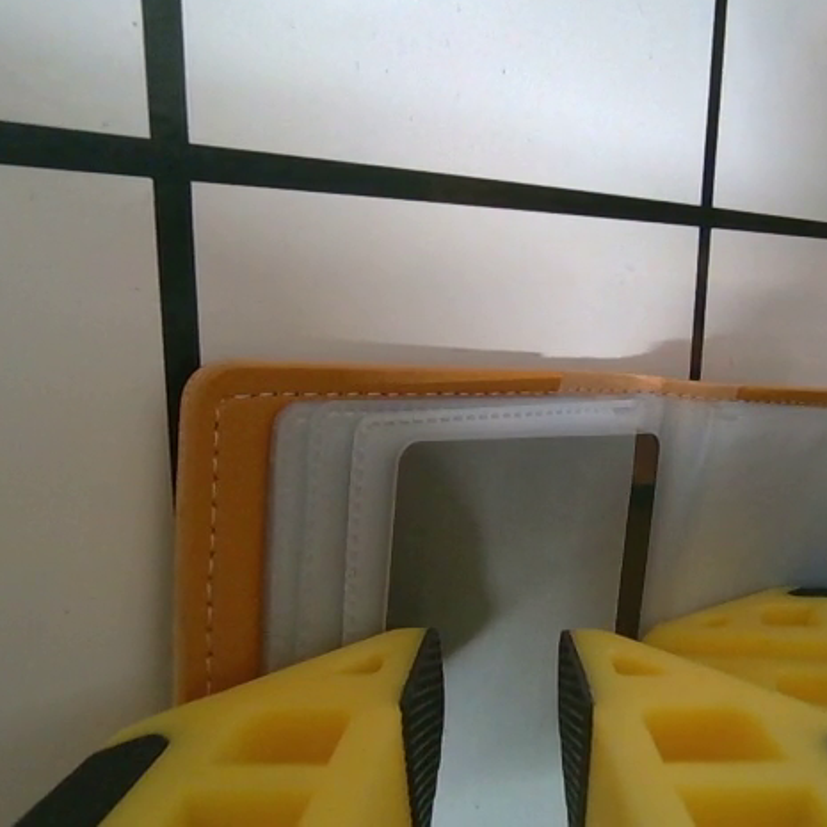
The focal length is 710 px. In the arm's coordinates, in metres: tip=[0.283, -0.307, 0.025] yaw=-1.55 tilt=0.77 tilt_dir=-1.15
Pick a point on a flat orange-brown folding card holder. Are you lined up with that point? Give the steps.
Flat orange-brown folding card holder: at (223, 509)
Going straight down, the gripper lands at: (460, 637)
Offset right in the picture ≈ -0.031 m
Offset up in the picture ≈ 0.026 m
Picture right, in the arm's axes = (cos(yaw), sin(yaw)) = (cos(-1.55), sin(-1.55)) = (0.021, -1.000)
Picture up, in the arm's axes = (-sin(yaw), cos(yaw)) = (1.000, 0.021)
Move = offset right × picture right + offset up × picture up = -0.031 × (0.021, -1.000) + 0.026 × (1.000, 0.021) = (0.025, 0.032) m
Target = tip + move = (0.283, -0.307) + (0.025, 0.032) = (0.308, -0.275) m
Distance to move = √(0.025² + 0.032²) = 0.041 m
Lined up (within 0.02 m)? 0.041 ≥ 0.02, so no
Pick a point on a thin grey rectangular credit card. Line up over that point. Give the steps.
Thin grey rectangular credit card: at (509, 525)
Going straight down, the gripper lands at: (460, 637)
Offset right in the picture ≈ 0.008 m
Offset up in the picture ≈ 0.015 m
Picture right, in the arm's axes = (cos(yaw), sin(yaw)) = (cos(-1.55), sin(-1.55)) = (0.021, -1.000)
Picture up, in the arm's axes = (-sin(yaw), cos(yaw)) = (1.000, 0.021)
Move = offset right × picture right + offset up × picture up = 0.008 × (0.021, -1.000) + 0.015 × (1.000, 0.021) = (0.015, -0.008) m
Target = tip + move = (0.283, -0.307) + (0.015, -0.008) = (0.298, -0.315) m
Distance to move = √(0.015² + (-0.008)²) = 0.017 m
Already lined up (within 0.02 m)? 0.017 < 0.02, so yes
